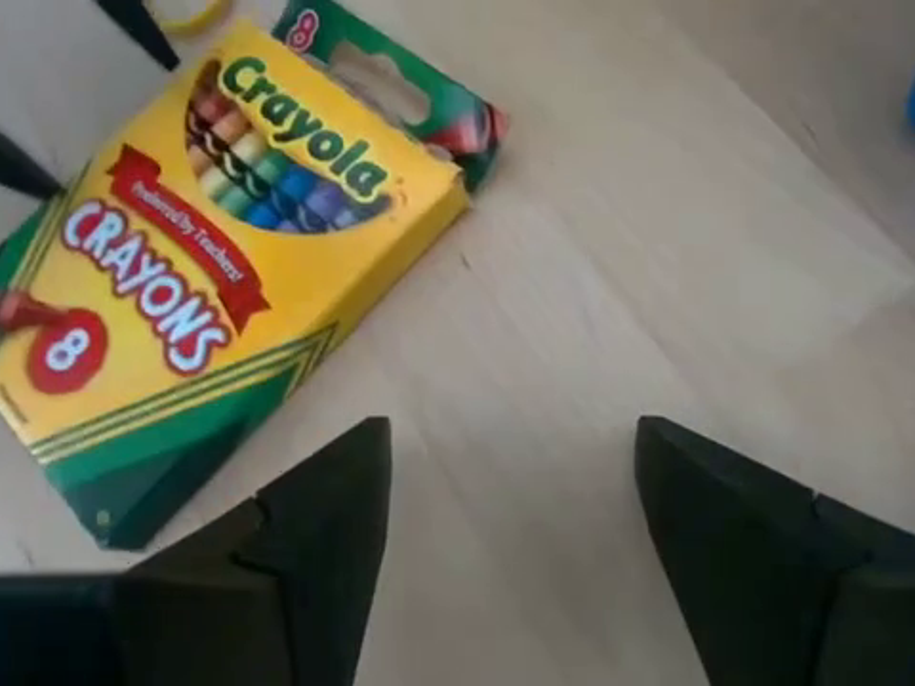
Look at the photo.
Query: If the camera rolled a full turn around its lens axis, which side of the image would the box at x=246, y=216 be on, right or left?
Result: left
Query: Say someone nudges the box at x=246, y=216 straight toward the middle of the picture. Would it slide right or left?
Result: right
